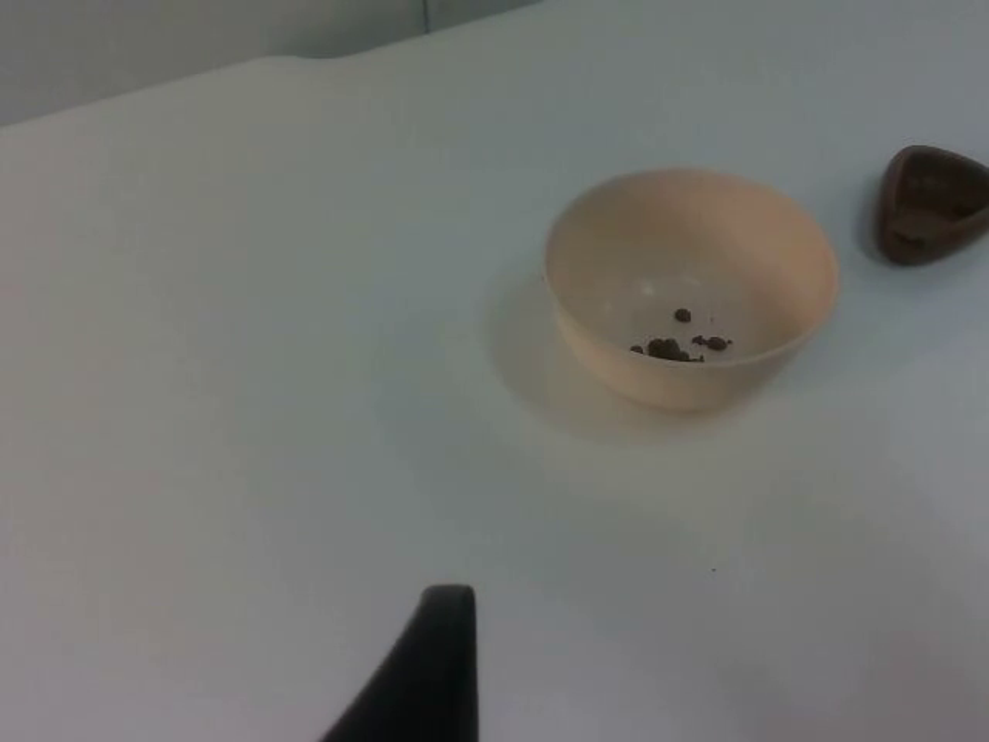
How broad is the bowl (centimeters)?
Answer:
14.1
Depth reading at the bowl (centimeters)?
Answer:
53.5
